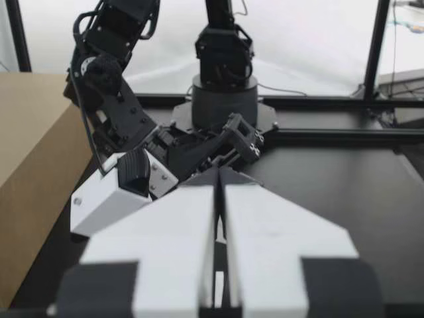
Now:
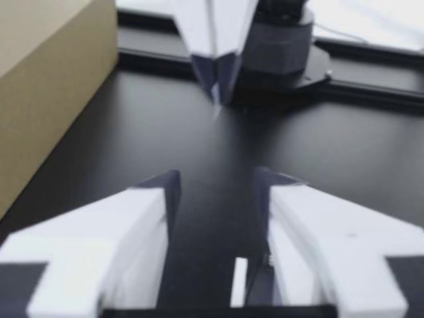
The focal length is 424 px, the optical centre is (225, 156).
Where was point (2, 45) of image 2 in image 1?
[21, 137]
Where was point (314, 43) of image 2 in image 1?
[262, 101]
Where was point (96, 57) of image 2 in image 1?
[87, 136]
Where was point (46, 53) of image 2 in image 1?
[53, 138]
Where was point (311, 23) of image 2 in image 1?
[255, 86]
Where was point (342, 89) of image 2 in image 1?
[289, 134]
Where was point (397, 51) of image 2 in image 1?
[332, 98]
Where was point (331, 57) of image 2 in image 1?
[276, 111]
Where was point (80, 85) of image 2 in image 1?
[77, 160]
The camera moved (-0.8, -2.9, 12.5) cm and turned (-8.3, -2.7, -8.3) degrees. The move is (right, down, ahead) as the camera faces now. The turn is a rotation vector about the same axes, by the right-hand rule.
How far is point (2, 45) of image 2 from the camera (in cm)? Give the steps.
Same point in image 1: (21, 137)
Lens distortion: small
Corrected for the turn = (21, 137) rotated by (8.3, 2.7, 8.3) degrees = (50, 48)
Parallax in x = 50 - 2 = 48 px
Pixels from centre = 50 - 225 = -175 px
Depth = (focal length * move right - pixels from centre * move ahead) / parallax = (424 * (-0.8) - (-175) * 12.5) / 48 = (-339.2 - (-2187.5)) / 48 = 1848.3 / 48 = 38.5 cm
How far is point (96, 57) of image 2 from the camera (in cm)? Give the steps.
Same point in image 1: (87, 136)
Lens distortion: small
Corrected for the turn = (87, 136) rotated by (8.3, 2.7, 8.3) degrees = (115, 56)
Parallax in x = 115 - 96 = 19 px
Pixels from centre = 115 - 225 = -110 px
Depth = (focal length * move right - pixels from centre * move ahead) / parallax = (424 * (-0.8) - (-110) * 12.5) / 19 = (-339.2 - (-1375)) / 19 = 1035.8 / 19 = 54.5 cm
